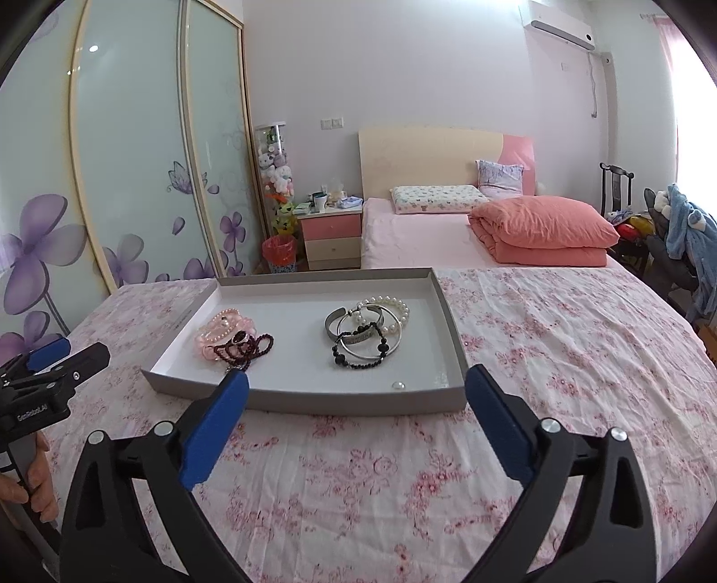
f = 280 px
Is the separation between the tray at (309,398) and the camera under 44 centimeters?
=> yes
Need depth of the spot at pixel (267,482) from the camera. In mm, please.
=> 163
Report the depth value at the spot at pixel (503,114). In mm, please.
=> 1725
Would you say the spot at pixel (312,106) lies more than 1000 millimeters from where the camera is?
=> yes
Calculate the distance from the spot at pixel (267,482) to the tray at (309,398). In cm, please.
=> 7.8
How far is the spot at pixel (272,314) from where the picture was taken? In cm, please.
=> 35.4
